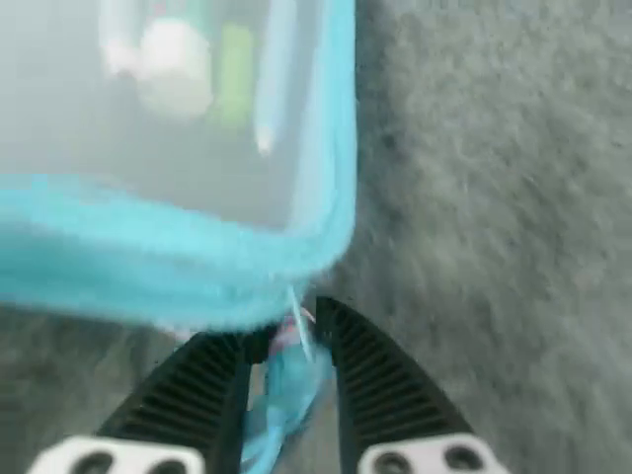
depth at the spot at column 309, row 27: 18.9 cm
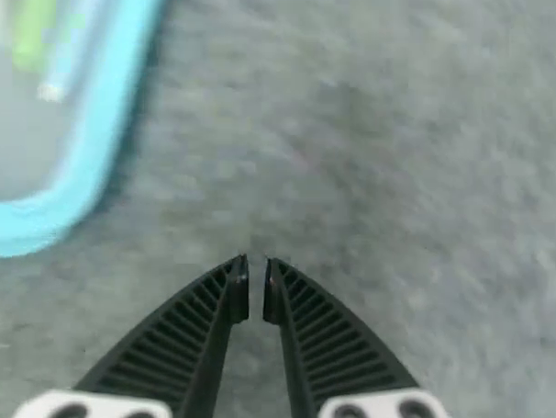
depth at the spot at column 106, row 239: 14.6 cm
